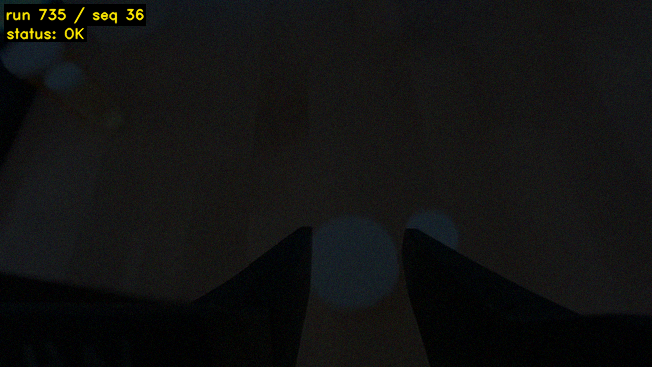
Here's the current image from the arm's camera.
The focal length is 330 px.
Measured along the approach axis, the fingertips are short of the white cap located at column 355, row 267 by 3.6 centimetres.
